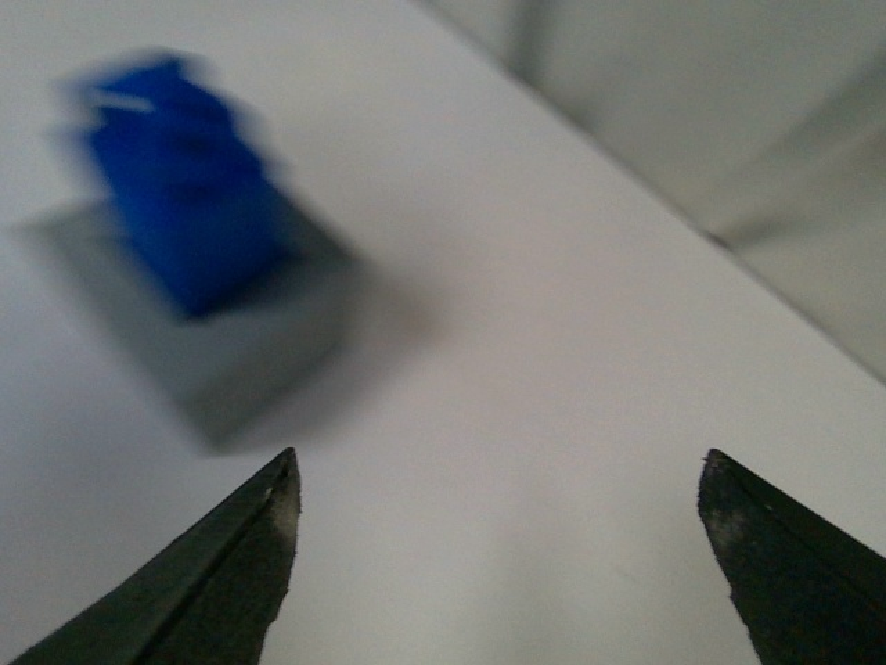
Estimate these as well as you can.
The blue block at 180,196 on the left side of the tool? yep
Distance from the end of the fingers to the gray cube at 236,367, please. Use millimetres. Roughly is fine. Just the number. 136
How far ahead of the fingertips is the blue block at 180,196, measured along the gripper's pointing direction? Use millimetres. Roughly is fine. Just the number. 86
